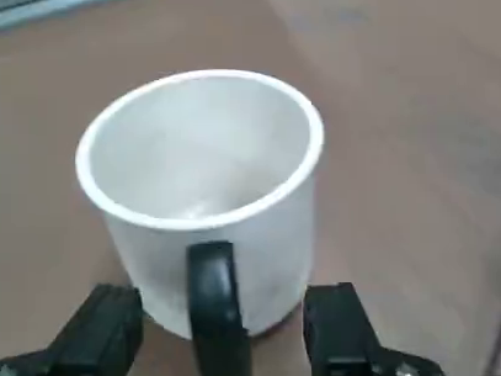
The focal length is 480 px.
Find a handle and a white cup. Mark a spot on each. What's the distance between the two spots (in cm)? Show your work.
Handle: pixel (220, 340), depth ≈ 13.0 cm
White cup: pixel (204, 155), depth ≈ 21.9 cm
Difference across the image ≈ 5.1 cm
Depth difference = 21.9 - 13.0 = 8.9 cm
Total distance = sqrt(difference across the image^2 + depth difference^2) = sqrt(5.1^2 + 8.9^2) = 10.3 cm
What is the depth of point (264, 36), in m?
0.43
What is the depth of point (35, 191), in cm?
29.3
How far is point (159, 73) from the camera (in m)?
0.39
